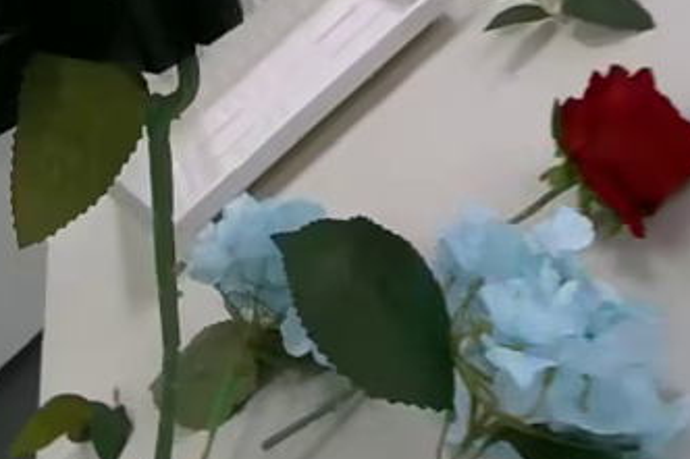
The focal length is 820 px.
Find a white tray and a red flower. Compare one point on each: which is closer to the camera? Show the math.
White tray: at (321, 5), depth: about 95.9 cm
Red flower: at (622, 138), depth: about 41.4 cm
Compare the depths: 41.4 < 95.9
Closer: red flower
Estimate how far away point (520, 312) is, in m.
0.312
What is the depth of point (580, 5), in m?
0.619
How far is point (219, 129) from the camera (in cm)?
90.6
